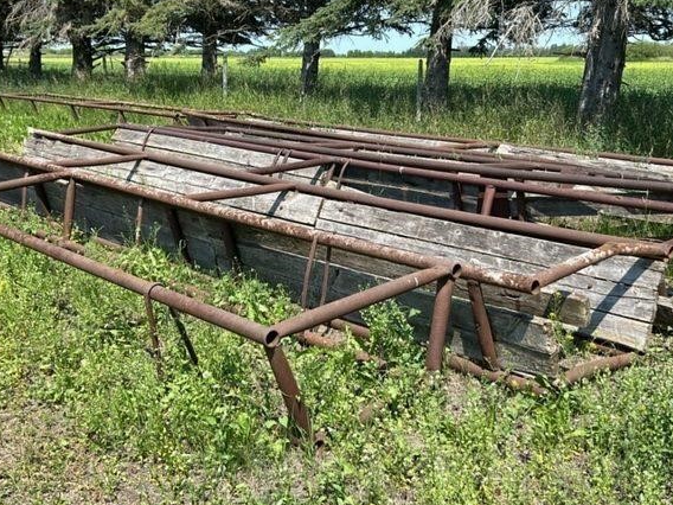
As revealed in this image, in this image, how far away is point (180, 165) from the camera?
6055 millimetres

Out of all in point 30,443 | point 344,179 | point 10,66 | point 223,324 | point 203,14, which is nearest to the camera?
point 223,324

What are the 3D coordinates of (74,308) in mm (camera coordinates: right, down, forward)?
(-1726, 369, 4686)

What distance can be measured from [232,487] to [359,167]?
14.3 feet

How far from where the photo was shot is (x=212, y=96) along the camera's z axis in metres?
16.3

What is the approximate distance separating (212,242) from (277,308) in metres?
1.10

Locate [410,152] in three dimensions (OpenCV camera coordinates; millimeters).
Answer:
(763, -1032, 7229)

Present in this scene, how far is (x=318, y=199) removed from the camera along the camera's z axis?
532 cm

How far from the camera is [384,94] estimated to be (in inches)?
626

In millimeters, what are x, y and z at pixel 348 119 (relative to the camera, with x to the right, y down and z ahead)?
(233, -2469, 13005)

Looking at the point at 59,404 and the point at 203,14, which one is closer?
the point at 59,404

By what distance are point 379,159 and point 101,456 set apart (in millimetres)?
4040

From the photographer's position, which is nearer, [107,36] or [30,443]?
[30,443]

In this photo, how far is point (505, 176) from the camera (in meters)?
5.54

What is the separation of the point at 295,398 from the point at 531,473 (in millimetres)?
1009

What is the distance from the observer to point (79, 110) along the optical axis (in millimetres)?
14372

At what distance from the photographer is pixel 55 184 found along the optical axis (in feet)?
22.1

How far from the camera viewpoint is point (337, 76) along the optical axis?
19703 millimetres

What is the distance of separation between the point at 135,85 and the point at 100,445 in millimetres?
16650

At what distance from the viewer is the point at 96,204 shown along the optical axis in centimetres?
628

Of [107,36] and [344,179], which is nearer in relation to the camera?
[344,179]

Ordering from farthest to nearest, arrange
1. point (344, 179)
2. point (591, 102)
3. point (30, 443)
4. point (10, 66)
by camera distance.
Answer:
point (10, 66)
point (591, 102)
point (344, 179)
point (30, 443)

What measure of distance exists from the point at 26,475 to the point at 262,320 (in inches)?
57.1
